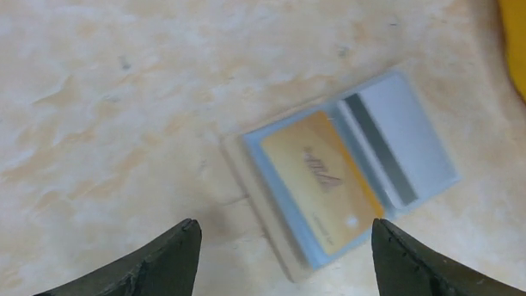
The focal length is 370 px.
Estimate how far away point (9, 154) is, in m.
0.205
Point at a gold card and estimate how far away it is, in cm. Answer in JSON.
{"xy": [322, 176], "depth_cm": 24.9}
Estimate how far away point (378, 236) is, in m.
0.137
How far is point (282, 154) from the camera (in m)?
0.245
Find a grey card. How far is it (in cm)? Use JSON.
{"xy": [407, 138], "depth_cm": 26.6}
